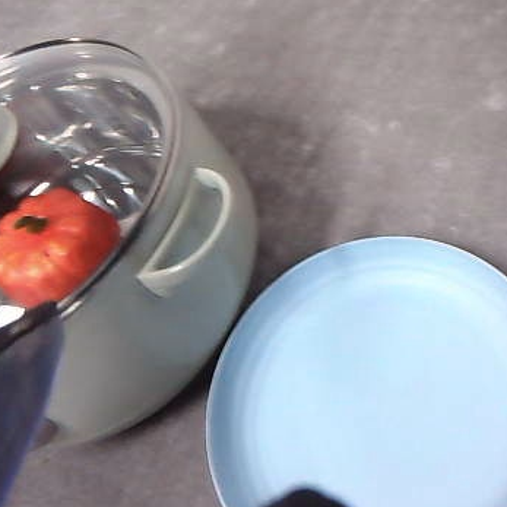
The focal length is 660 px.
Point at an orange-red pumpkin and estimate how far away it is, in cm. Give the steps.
Location: (51, 246)
Endpoints: (1, 291), (89, 204)
Size in the image = √((89 − 1)² + (291 − 204)²) = 124 px
True size ≈ 7.3 cm
Distance = focal length × true size ÷ size in the image = 660 × 7.3 ÷ 124 = 38.9 cm
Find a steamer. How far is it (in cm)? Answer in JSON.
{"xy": [159, 317], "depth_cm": 36.1}
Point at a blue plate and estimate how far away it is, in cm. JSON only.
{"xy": [386, 392], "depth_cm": 38.3}
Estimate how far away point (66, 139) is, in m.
0.49
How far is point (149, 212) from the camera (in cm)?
34.3
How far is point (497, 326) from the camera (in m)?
0.38
